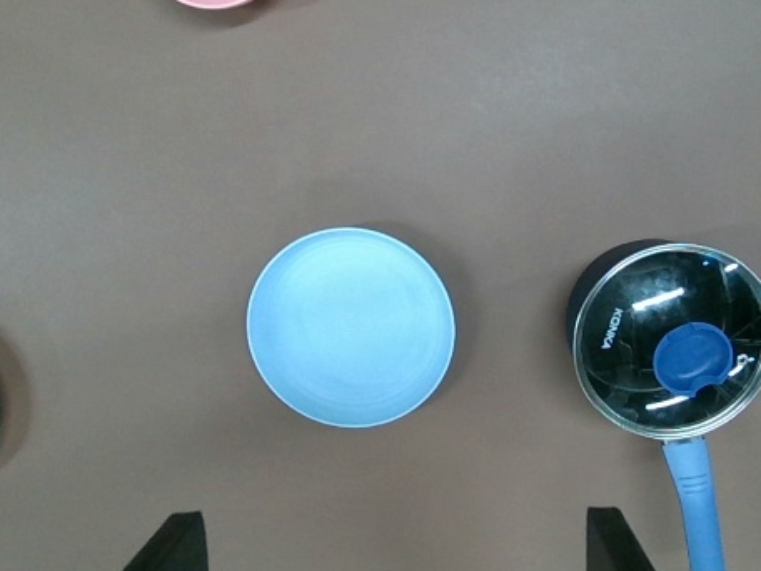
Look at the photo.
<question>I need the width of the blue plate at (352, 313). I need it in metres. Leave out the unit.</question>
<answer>0.20</answer>
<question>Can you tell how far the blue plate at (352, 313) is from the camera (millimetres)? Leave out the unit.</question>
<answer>632</answer>
